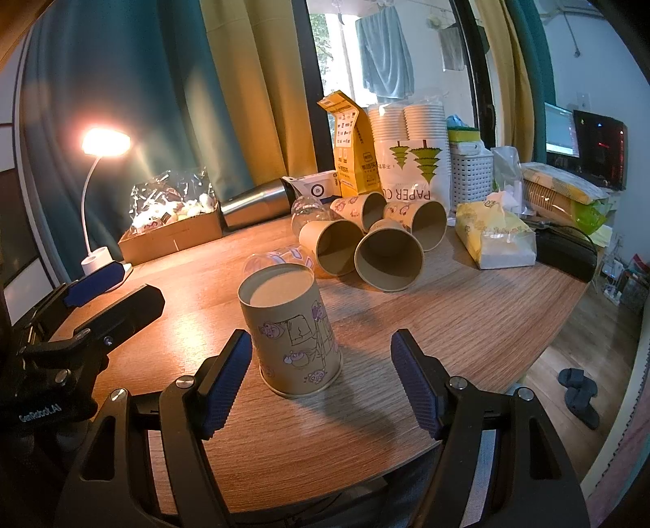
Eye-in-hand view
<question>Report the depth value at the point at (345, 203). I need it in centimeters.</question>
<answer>41.6 centimeters.</answer>
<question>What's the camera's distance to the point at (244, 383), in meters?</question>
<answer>0.194 meters.</answer>
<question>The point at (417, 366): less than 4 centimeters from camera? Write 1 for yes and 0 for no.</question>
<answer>0</answer>
